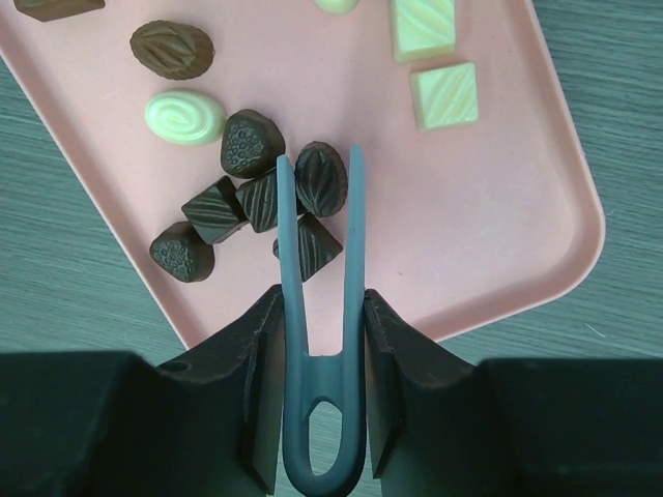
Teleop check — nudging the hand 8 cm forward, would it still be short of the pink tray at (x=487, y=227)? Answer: no
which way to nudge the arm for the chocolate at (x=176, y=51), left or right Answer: left
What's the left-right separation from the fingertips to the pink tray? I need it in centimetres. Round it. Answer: 8 cm to the right
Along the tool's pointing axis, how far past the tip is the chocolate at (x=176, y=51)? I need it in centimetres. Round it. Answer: 10 cm
